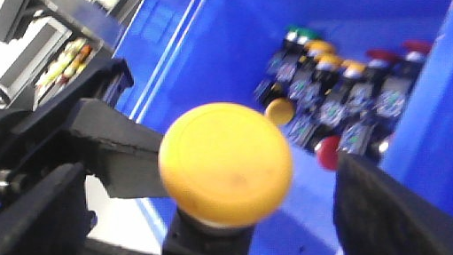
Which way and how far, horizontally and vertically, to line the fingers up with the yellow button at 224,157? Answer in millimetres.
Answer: It needs 4 millimetres right and 9 millimetres up.
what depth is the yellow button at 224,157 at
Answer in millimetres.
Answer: I'd say 115 millimetres.
